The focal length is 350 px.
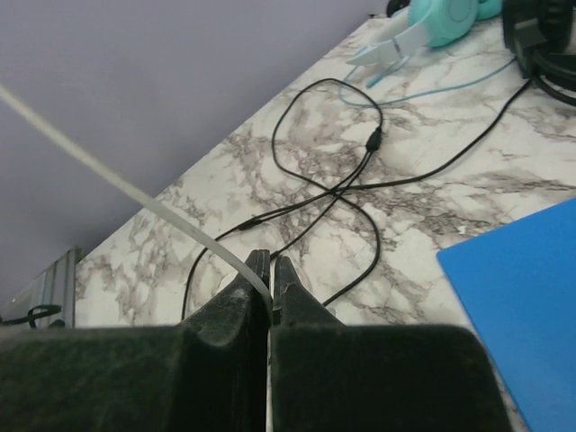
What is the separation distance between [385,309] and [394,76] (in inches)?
13.85

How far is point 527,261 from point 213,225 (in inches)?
13.96

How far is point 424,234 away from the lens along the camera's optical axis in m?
0.301

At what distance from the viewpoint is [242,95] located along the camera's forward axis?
26.56 inches

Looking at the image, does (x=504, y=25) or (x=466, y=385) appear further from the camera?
(x=504, y=25)

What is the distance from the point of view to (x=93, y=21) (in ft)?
1.721

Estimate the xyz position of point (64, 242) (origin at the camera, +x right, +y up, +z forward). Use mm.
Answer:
(-421, -45, 649)

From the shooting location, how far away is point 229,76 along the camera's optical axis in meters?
0.648

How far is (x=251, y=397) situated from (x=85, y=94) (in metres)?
0.630

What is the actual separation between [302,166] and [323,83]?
0.684 feet

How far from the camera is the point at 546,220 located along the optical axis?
25.2 cm

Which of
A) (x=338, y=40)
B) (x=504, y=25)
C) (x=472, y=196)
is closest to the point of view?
(x=472, y=196)

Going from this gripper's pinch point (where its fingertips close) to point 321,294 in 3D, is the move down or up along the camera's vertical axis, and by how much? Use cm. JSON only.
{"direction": "down", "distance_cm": 4.8}

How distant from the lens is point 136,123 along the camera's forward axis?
2.002 feet

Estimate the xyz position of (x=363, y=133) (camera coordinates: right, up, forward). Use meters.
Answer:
(0.090, 0.106, 0.440)

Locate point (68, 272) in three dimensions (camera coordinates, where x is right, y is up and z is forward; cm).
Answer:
(-38.3, -9.2, 60.2)

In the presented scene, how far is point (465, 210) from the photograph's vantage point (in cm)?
29.6

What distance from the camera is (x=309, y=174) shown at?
0.441 m

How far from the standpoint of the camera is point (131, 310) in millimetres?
441

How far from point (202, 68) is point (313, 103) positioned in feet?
0.721

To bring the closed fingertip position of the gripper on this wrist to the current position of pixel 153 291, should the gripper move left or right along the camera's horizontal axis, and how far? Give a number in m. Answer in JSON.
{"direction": "left", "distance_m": 0.168}

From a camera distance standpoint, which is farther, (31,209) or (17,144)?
(31,209)

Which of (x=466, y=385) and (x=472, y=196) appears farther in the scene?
(x=472, y=196)

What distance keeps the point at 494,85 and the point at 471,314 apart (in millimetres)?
271

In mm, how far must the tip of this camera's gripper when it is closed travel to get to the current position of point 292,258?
211

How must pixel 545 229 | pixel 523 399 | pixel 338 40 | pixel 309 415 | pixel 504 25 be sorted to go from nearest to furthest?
1. pixel 309 415
2. pixel 523 399
3. pixel 545 229
4. pixel 504 25
5. pixel 338 40

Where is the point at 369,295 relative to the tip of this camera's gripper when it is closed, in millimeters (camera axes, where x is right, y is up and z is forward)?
(70, -44, 140)
